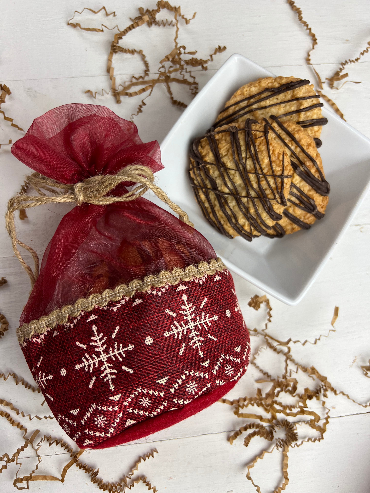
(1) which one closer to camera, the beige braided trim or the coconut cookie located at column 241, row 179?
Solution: the beige braided trim
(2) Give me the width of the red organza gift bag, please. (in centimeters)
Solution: 12.1 cm
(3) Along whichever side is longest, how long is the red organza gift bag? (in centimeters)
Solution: 19.7 cm
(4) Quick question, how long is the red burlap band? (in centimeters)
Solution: 12.0 cm
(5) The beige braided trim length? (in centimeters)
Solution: 12.2 cm
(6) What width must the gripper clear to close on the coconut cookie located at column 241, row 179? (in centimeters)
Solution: 7.1 cm
